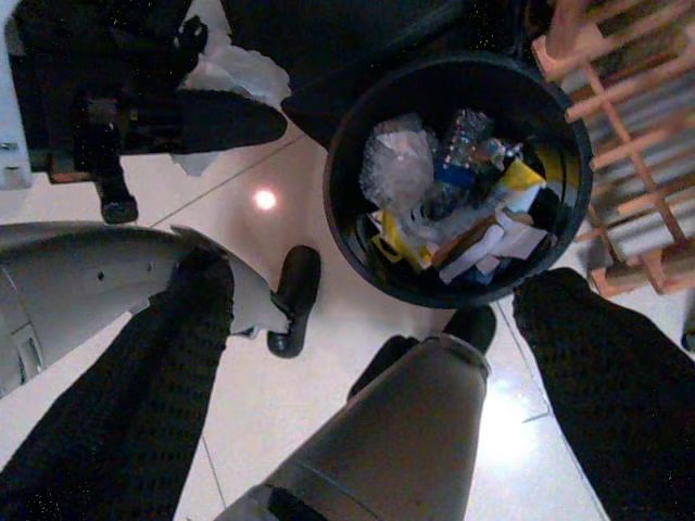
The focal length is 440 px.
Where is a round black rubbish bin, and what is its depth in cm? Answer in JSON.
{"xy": [491, 84], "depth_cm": 44.6}
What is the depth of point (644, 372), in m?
0.07
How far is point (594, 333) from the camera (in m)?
0.08
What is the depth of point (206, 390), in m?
0.09
